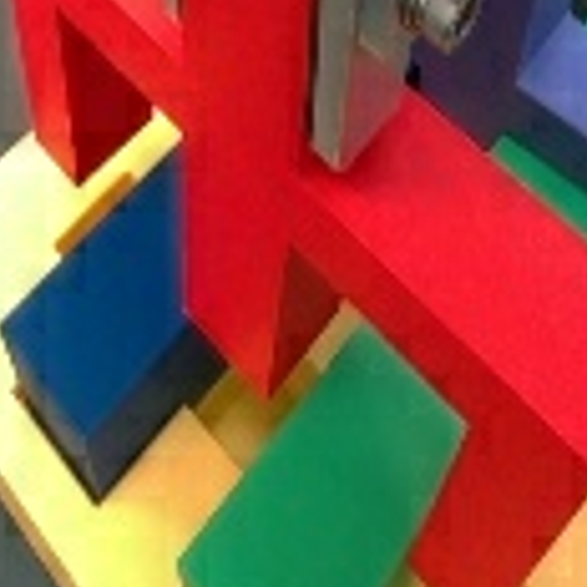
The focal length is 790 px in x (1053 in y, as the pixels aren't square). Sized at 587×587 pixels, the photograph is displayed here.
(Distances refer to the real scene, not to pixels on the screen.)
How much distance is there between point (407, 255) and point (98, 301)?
0.10m

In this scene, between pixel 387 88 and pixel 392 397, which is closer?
pixel 387 88

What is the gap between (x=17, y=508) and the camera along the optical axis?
227mm

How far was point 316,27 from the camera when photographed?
12.4cm

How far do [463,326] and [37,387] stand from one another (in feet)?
0.40

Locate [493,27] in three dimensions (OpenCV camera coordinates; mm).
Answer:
(57, -57, 225)

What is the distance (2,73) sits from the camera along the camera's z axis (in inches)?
13.96

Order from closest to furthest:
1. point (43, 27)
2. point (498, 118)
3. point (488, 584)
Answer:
point (488, 584) < point (43, 27) < point (498, 118)

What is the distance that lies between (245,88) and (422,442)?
85mm

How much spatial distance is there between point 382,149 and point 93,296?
0.10 metres

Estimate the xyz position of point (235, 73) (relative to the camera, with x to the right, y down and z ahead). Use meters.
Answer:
(-0.011, -0.031, 0.145)

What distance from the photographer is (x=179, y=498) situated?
0.22 metres

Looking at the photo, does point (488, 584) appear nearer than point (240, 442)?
Yes

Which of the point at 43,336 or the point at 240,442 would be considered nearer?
the point at 43,336

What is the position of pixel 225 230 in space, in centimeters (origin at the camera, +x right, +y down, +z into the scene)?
(-1.5, -1.1, 17.4)

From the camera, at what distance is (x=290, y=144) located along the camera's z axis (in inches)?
5.63

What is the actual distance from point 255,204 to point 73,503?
95 millimetres

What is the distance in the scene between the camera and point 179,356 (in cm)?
21.5

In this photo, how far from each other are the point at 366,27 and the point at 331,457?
97 mm

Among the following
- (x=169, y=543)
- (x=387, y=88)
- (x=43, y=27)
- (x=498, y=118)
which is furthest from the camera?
(x=498, y=118)

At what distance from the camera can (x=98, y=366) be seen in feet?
0.67

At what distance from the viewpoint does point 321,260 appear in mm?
155

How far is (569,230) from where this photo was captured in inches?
5.82
